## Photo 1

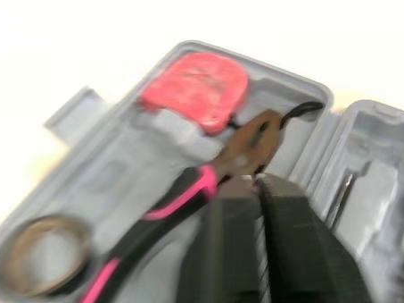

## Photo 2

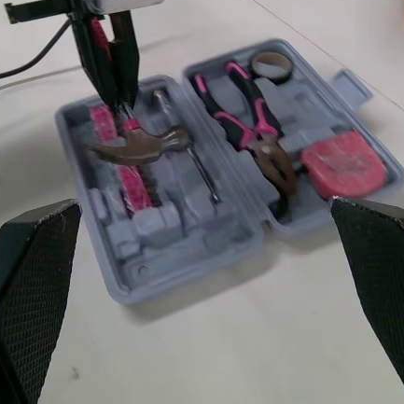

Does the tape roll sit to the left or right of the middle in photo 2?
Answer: Right.
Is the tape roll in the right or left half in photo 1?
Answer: Left.
